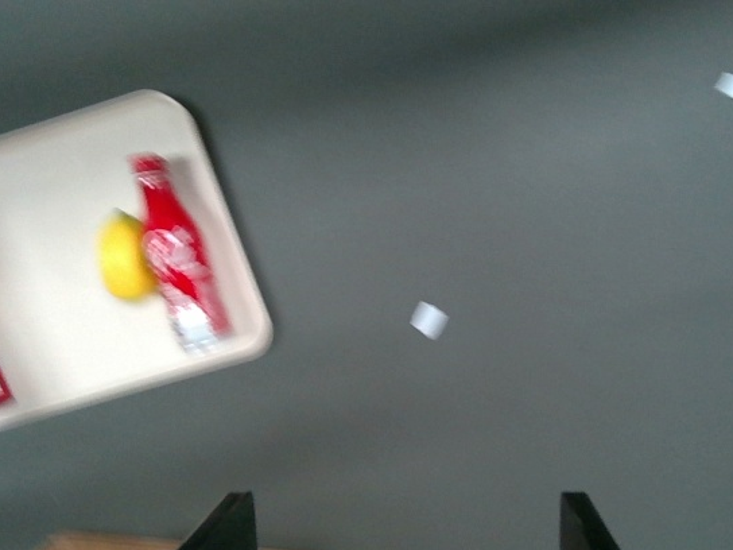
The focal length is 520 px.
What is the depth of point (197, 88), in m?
0.456
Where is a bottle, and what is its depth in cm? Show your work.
Location: (173, 243)
Endpoints: (142, 154), (207, 349)
Size in pixels = sqrt((207 - 142)**2 + (349 - 154)**2) = 206 px
Real size ~ 18.8 cm
Distance from the camera = focal length * real size / size in pixels = 520 * 18.8 / 206 = 47.5 cm
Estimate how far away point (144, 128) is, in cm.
46.3
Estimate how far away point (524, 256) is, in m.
0.499
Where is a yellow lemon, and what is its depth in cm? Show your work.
Location: (127, 277)
Endpoints: (113, 215), (134, 300)
Size in pixels = sqrt((134 - 113)**2 + (300 - 215)**2) = 88 px
Real size ~ 7.7 cm
Distance from the camera = focal length * real size / size in pixels = 520 * 7.7 / 88 = 45.5 cm
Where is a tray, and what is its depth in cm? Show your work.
Location: (76, 347)
Endpoints: (61, 117), (138, 389)
Size in pixels = sqrt((138 - 61)**2 + (389 - 117)**2) = 283 px
Real size ~ 26.2 cm
Distance from the camera = focal length * real size / size in pixels = 520 * 26.2 / 283 = 48.1 cm
